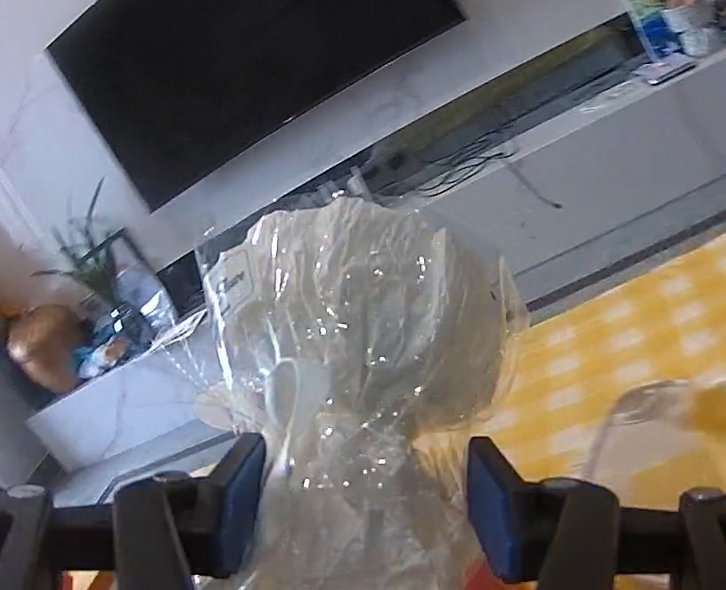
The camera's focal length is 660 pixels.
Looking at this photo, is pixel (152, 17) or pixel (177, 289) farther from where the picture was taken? pixel (177, 289)
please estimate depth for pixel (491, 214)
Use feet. around 5.5 feet
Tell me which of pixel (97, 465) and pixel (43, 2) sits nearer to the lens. pixel (43, 2)
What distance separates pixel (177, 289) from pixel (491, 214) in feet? around 3.7 feet
